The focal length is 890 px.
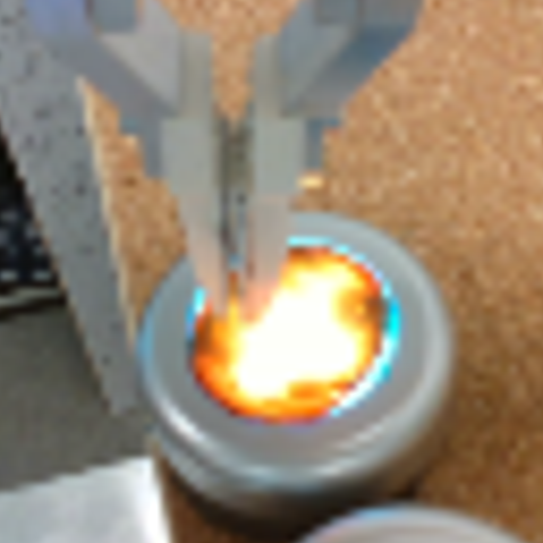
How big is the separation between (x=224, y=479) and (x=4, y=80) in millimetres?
907

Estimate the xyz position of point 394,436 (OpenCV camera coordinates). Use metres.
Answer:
(0.024, 0.032, 0.174)

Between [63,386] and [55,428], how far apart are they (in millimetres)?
81

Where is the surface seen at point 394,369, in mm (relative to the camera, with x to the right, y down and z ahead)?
(24, 19, 178)

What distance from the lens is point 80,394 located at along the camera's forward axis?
155.8cm

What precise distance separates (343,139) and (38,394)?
1.388 metres

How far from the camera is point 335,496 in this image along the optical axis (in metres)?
0.175

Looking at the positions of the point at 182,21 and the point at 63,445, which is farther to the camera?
the point at 63,445

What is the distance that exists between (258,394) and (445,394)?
38 mm

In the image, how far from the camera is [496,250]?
23.9 cm

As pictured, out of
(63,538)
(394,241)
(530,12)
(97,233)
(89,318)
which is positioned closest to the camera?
(394,241)

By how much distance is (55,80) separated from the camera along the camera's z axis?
1.007m

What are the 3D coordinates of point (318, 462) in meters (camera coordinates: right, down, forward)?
(0.009, 0.036, 0.171)

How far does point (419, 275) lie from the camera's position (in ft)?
0.627

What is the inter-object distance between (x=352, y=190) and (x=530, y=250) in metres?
0.051

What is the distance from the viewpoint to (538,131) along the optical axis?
26.3cm

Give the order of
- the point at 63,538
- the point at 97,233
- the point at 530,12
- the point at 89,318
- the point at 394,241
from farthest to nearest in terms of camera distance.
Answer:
the point at 89,318, the point at 97,233, the point at 63,538, the point at 530,12, the point at 394,241

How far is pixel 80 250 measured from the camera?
1221 mm

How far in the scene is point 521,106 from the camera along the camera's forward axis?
10.60 inches

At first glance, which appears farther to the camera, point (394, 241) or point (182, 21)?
point (182, 21)

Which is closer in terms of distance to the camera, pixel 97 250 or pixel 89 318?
pixel 97 250

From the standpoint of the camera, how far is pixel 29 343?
1627 millimetres

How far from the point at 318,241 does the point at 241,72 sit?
0.108 meters
